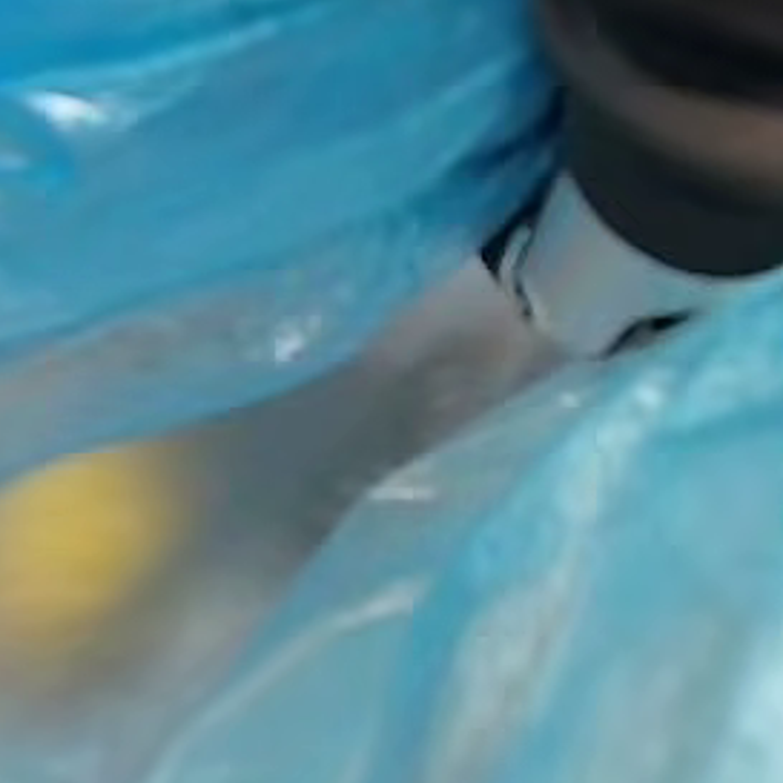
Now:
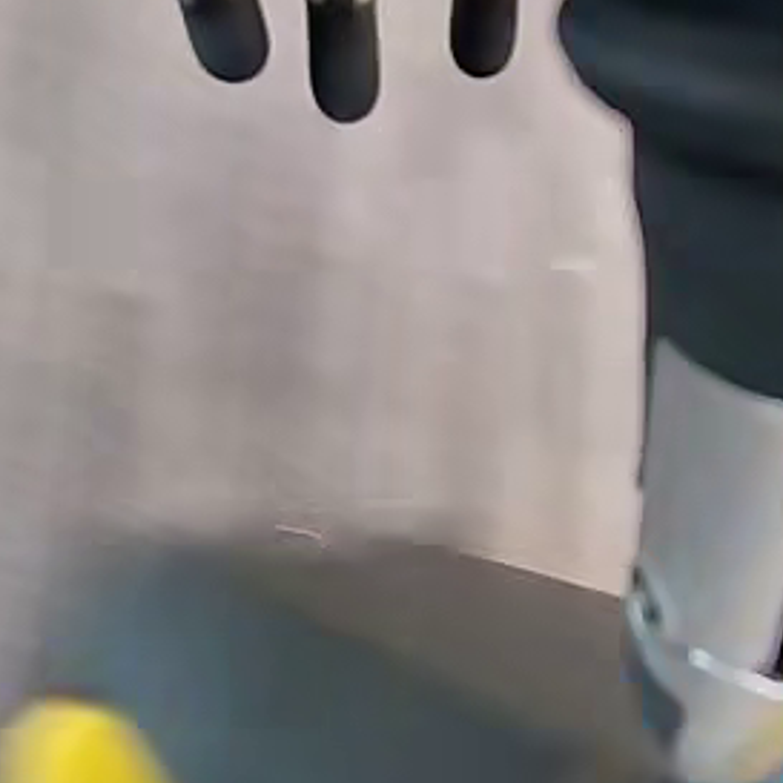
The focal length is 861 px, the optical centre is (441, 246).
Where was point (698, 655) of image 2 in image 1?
moved
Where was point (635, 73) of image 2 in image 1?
on the gripper
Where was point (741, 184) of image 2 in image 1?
on the gripper
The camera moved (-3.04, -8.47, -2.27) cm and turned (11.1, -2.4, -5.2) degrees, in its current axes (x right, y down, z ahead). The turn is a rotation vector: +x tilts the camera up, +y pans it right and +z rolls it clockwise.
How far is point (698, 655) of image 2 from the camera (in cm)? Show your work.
In image 1: it moved, so can't triangulate
Depth by eye ≈ 11.8 cm
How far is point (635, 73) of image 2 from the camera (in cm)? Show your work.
In image 1: it moves with the camera, so can't triangulate
Depth by eye ≈ 6.0 cm
